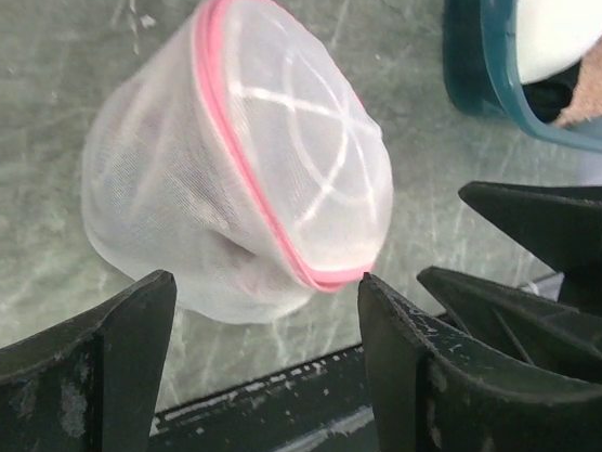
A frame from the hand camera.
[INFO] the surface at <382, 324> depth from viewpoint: 113 mm
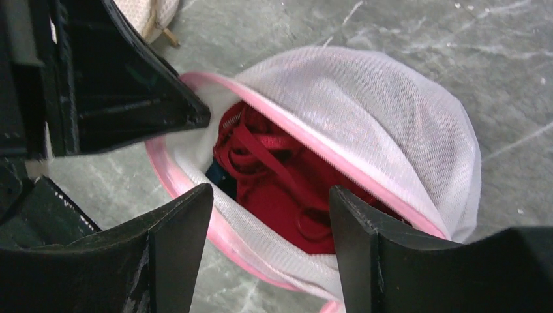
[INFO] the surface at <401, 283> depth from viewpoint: 61 mm
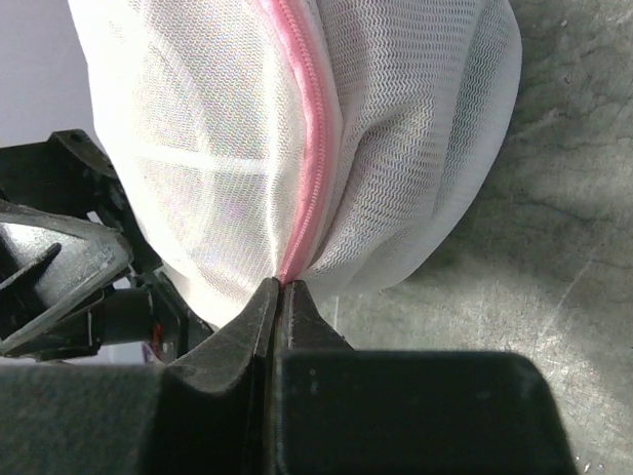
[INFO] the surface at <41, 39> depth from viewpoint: 619 mm
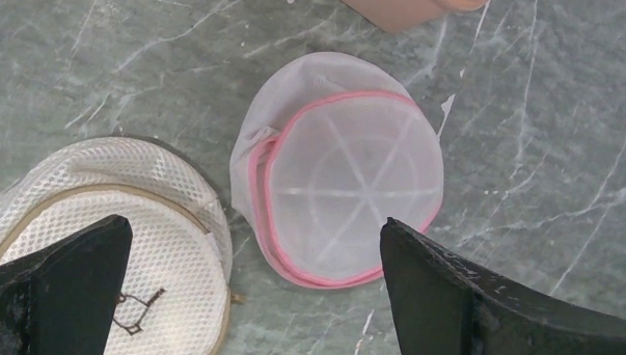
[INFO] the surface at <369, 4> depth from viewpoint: 374 mm
